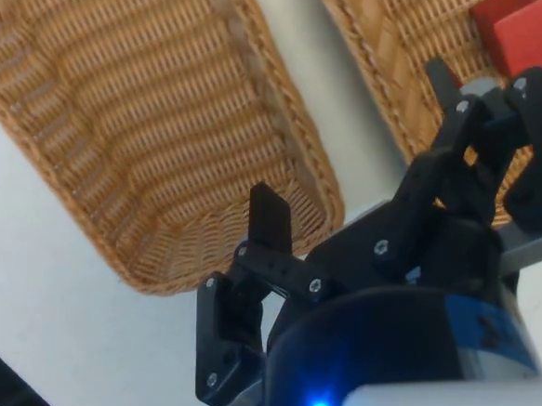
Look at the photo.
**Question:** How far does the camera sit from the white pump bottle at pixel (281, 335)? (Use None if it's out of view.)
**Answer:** None

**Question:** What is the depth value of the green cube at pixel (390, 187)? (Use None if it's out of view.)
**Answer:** None

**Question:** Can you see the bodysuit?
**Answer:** no

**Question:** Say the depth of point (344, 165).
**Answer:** 18.6 in

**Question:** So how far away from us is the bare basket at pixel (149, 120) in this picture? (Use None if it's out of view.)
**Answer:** 17.8 in

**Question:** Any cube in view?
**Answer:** yes

